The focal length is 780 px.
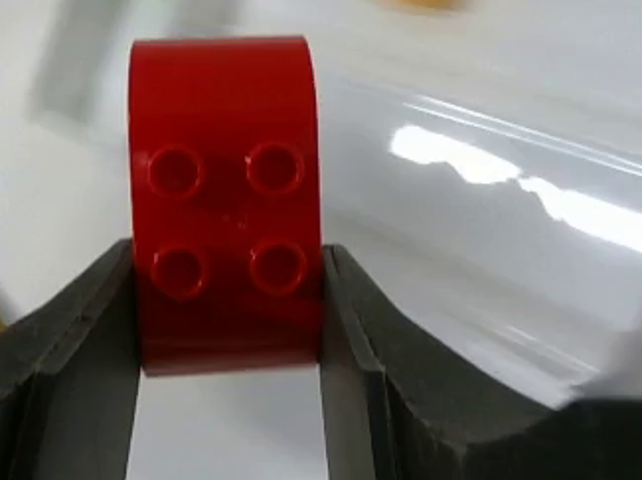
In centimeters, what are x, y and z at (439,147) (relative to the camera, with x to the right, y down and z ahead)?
(5.1, -4.1, 34.1)

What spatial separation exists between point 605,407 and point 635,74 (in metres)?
0.287

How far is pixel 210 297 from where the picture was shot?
13.1cm

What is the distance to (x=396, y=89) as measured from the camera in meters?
0.356

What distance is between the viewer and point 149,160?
0.416 ft

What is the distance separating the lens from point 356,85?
1.210 ft

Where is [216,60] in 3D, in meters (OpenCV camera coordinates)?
(-0.018, -0.032, 0.133)

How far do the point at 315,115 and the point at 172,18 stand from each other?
0.358 meters

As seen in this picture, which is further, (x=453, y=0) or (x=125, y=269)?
(x=453, y=0)

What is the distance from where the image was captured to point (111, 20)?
19.01 inches

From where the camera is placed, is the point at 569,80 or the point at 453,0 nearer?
the point at 569,80

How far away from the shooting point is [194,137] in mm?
127

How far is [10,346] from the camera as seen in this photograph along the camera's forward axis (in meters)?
0.092

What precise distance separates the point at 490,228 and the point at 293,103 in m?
0.210

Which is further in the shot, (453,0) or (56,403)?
(453,0)

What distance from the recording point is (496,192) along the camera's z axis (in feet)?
1.065

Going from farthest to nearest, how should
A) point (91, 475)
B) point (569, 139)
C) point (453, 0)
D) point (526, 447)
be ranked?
point (453, 0), point (569, 139), point (91, 475), point (526, 447)

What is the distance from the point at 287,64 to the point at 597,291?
20.3cm

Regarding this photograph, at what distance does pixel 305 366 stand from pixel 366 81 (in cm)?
24.7

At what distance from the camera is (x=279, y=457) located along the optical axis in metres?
0.384

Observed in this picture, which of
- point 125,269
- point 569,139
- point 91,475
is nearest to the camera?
point 91,475

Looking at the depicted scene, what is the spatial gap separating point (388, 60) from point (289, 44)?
9.11 inches

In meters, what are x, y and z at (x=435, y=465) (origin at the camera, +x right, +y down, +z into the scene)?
(0.007, 0.013, 0.048)
